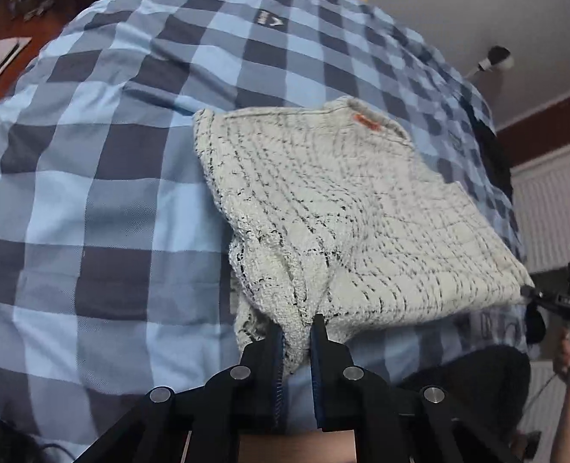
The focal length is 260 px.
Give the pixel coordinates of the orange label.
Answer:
(367, 123)

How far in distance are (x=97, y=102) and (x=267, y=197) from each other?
25.8cm

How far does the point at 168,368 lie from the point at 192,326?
0.047 metres

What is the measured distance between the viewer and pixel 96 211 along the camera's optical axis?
0.209 meters

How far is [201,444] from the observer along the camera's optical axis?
47mm

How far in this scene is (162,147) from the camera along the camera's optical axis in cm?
25.8

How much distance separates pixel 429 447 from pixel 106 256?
26.2cm

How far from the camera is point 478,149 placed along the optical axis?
2.344 feet

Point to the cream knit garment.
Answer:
(344, 221)

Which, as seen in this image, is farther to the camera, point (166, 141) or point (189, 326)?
point (166, 141)

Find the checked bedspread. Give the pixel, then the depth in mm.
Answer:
(78,195), 202 mm

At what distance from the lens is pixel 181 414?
59 mm

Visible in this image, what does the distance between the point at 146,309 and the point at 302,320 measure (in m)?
0.163

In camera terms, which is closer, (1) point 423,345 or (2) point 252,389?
(2) point 252,389

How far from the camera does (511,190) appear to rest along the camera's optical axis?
807mm

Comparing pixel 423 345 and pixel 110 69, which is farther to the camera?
pixel 423 345

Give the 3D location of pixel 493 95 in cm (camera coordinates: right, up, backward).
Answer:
(210.6, 147.1, -181.1)

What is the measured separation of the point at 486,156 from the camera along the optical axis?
724 mm

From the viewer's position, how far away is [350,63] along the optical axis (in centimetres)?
47.7

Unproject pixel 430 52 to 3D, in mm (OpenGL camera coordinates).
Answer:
(560, 728, -751)
